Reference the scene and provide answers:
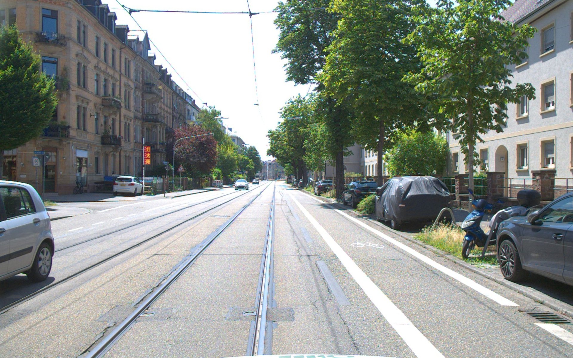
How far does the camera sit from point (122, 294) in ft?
20.9

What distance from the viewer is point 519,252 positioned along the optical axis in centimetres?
774

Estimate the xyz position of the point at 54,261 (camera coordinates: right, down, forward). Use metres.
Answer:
(-3.67, 1.27, 7.47)

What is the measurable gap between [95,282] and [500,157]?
30.6 metres

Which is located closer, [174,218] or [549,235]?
[549,235]

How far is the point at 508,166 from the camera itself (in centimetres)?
3061

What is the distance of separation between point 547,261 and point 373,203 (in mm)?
15340

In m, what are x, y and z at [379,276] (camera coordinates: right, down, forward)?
(1.47, 1.60, 8.05)

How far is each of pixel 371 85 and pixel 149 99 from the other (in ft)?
156

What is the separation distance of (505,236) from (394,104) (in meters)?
12.9

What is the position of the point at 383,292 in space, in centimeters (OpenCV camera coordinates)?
(130, 156, 677)

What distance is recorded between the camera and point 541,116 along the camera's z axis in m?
26.9

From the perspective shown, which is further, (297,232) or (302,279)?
(297,232)

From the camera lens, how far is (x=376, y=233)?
14743 mm

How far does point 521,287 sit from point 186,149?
62.2 metres

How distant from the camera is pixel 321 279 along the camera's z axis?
7.60 metres

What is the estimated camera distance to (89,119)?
1736 inches

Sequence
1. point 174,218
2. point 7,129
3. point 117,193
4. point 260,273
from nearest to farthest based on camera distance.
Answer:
point 260,273 → point 174,218 → point 7,129 → point 117,193

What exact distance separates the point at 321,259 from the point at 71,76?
37.4m

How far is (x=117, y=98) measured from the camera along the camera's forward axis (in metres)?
48.9

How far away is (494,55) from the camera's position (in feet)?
34.6

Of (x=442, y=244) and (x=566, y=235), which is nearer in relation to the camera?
(x=566, y=235)

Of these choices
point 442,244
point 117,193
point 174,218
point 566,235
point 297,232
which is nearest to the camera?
point 566,235
